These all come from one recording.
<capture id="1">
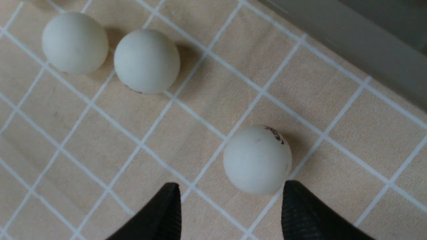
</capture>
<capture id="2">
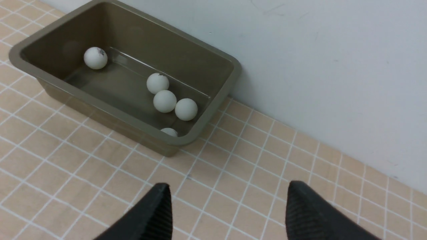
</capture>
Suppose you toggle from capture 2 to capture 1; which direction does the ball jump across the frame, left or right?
right
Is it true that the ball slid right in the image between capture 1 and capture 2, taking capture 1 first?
no
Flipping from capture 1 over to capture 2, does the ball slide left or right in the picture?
left
